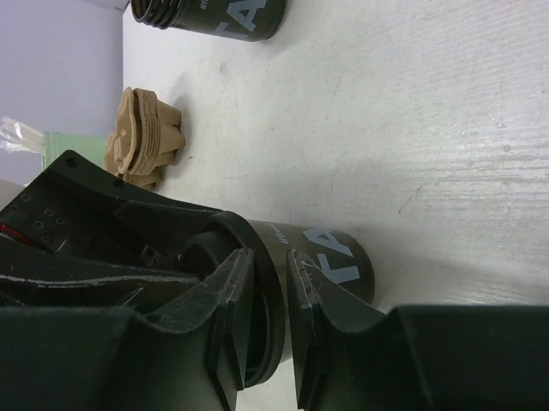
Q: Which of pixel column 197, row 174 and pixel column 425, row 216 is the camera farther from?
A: pixel column 197, row 174
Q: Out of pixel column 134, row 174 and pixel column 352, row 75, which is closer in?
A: pixel column 352, row 75
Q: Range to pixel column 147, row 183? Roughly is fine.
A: approx. 535 millimeters
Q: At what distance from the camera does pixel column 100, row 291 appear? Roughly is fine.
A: approx. 175 millimeters
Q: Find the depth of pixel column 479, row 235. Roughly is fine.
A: approx. 163 millimeters
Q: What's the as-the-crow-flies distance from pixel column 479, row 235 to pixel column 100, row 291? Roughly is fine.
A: approx. 193 millimeters
